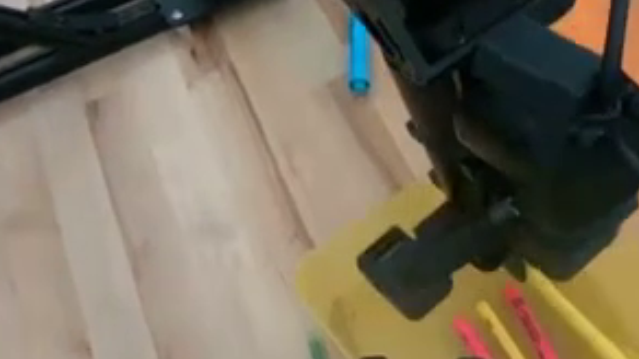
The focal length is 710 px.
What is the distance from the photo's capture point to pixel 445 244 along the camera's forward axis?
0.390 metres

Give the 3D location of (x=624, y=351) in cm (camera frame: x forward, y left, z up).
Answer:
(45.2, -20.4, -11.4)

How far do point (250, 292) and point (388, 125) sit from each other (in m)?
0.176

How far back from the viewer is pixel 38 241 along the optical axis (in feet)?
1.947

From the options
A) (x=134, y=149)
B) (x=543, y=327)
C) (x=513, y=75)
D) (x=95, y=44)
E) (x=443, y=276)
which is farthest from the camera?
(x=95, y=44)

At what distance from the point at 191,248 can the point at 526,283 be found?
0.844ft

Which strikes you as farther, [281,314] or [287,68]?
[287,68]

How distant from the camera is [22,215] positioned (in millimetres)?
612

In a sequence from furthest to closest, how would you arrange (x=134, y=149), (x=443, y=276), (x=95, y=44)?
(x=95, y=44)
(x=134, y=149)
(x=443, y=276)

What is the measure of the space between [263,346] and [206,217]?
123mm

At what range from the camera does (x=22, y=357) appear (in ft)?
1.771

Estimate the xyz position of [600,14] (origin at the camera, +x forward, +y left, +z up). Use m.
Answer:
(0.600, -0.236, 0.137)

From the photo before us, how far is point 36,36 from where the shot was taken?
643 millimetres

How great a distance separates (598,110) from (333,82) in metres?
0.374

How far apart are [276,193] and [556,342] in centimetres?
24.3

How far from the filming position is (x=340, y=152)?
582 mm

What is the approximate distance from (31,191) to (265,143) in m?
0.206

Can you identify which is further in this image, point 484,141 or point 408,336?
point 408,336

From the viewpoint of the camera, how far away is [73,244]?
0.587 meters

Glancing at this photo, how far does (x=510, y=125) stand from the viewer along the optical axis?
27.8 cm

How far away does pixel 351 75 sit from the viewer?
0.606m

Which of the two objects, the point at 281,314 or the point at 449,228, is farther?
the point at 281,314

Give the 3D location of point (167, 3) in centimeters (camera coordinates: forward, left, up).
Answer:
(67.1, 13.5, 15.6)
